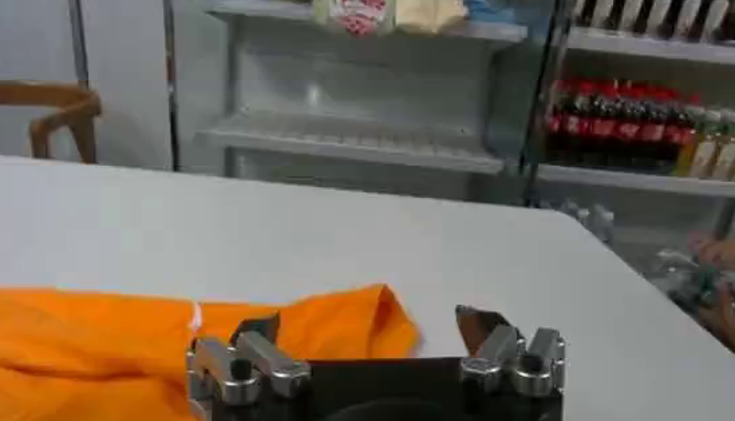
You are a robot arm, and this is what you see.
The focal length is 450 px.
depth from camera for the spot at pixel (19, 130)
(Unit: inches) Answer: The depth is 75.4 in.
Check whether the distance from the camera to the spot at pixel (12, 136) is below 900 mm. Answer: No
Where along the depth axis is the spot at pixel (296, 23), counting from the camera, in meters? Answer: Around 1.536 m.
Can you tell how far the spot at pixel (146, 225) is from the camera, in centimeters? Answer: Close to 50.7 cm.
